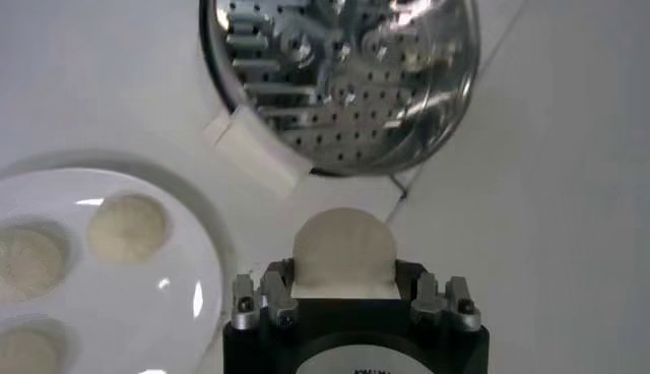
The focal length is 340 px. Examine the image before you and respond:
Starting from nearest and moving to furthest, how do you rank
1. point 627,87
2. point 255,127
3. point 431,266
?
point 255,127 < point 431,266 < point 627,87

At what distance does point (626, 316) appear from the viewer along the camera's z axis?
36.69 inches

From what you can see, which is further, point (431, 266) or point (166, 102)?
point (431, 266)

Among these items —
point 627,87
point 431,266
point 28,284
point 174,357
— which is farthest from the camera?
point 627,87

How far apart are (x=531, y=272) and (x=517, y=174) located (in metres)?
0.229

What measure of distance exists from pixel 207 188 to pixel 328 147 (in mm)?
189

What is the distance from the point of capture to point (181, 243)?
43.9 centimetres

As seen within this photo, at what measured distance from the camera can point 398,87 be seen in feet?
1.370

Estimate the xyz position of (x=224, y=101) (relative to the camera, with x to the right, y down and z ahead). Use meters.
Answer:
(-0.100, -0.086, 0.322)

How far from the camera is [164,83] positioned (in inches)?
17.19

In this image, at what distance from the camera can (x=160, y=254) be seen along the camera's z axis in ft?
1.421

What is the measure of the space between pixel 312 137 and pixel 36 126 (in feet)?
1.038

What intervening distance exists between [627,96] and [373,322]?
114.4cm

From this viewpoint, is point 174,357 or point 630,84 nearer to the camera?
point 174,357

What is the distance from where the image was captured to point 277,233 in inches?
19.84

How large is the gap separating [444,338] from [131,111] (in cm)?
43.9

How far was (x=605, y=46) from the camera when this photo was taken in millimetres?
864

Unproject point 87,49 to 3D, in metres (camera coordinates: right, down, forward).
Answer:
(-0.289, -0.170, 0.401)

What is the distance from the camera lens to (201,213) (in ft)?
1.504

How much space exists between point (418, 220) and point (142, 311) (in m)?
0.456

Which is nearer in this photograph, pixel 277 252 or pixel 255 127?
pixel 255 127

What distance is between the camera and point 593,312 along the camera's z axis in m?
0.866

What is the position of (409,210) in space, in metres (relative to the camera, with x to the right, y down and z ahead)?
(0.146, 0.036, 0.606)
